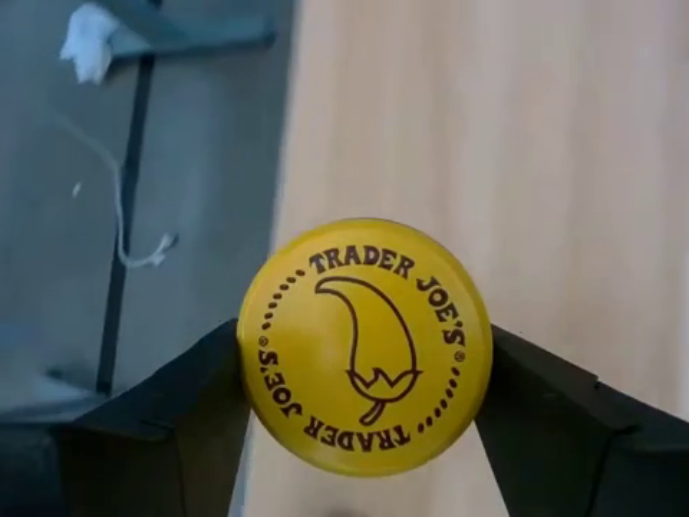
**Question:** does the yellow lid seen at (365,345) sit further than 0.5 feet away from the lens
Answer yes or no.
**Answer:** No.

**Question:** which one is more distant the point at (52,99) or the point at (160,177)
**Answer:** The point at (52,99).

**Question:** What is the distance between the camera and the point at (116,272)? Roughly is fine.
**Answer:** ~5 feet.

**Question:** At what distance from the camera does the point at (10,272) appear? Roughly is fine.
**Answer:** ~6 feet.

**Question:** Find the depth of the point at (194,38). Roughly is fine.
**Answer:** ~5 feet.

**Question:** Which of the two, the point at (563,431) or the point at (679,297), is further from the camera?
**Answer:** The point at (679,297).

